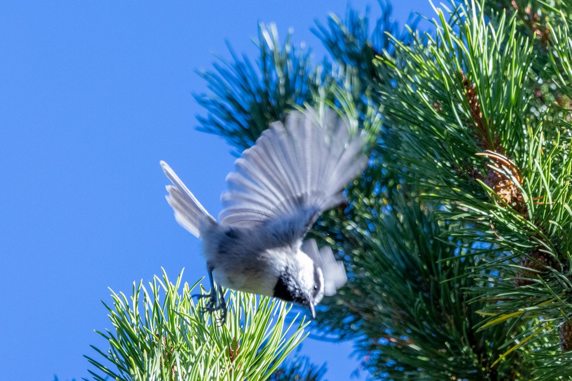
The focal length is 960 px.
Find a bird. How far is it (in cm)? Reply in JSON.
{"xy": [277, 210], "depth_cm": 38.2}
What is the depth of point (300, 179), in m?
0.372
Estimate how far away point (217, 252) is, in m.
0.403
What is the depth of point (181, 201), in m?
0.429
